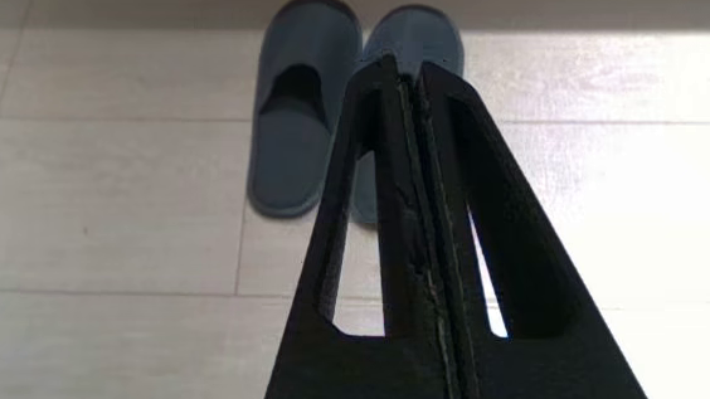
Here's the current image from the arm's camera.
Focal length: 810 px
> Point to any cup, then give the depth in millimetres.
I can't tell, because I don't see any cup.
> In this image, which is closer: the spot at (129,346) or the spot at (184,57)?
The spot at (129,346), it seems.
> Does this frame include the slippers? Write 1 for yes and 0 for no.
1
